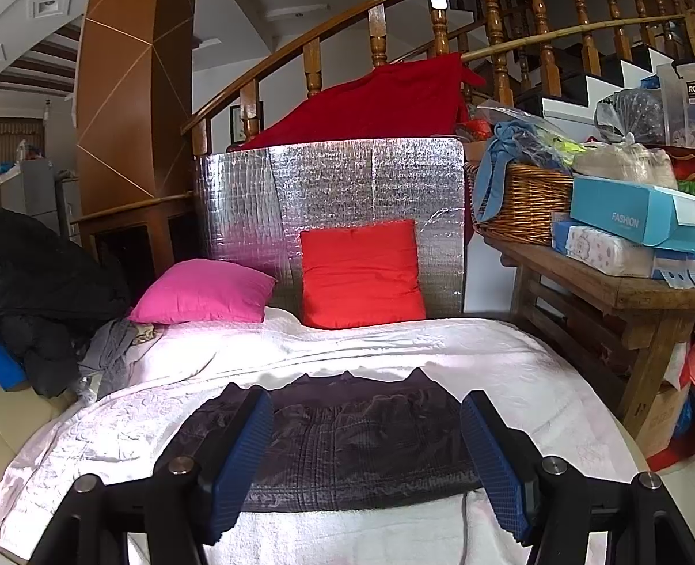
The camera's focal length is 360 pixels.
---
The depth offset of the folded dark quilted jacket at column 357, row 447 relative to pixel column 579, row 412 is -7.6 cm.
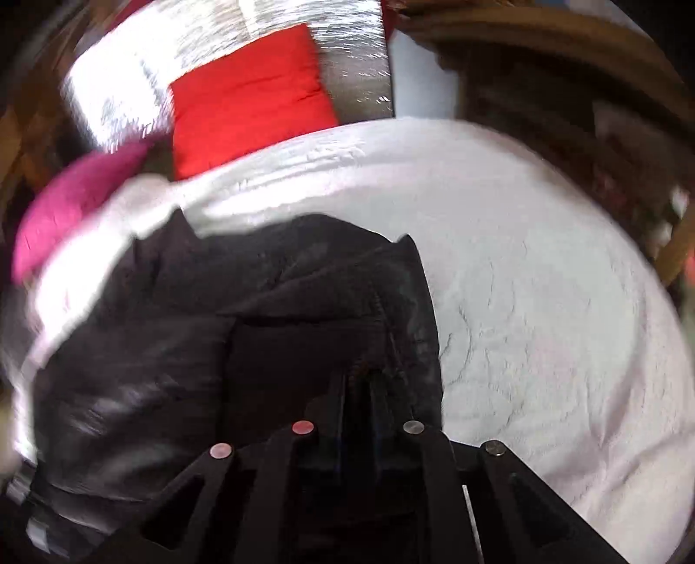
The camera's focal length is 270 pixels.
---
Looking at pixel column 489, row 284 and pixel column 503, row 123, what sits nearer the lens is pixel column 489, row 284.
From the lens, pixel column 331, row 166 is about 30.6 cm away.
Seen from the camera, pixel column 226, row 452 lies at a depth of 6.2 cm.
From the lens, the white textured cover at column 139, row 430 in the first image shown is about 58.9 cm away.
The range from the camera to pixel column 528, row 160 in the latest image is 28.1 cm.
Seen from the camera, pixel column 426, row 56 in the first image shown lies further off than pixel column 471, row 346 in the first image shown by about 142.6 cm.
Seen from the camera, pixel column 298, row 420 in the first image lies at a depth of 54.3 cm.
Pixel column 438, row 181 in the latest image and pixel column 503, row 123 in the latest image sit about 58.0 cm from each other.
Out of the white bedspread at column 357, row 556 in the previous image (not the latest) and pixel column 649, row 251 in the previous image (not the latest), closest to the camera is the white bedspread at column 357, row 556 in the previous image (not the latest).
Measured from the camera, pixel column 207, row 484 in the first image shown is 7.2 cm away.
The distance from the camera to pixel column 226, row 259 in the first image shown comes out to 131.0 cm.
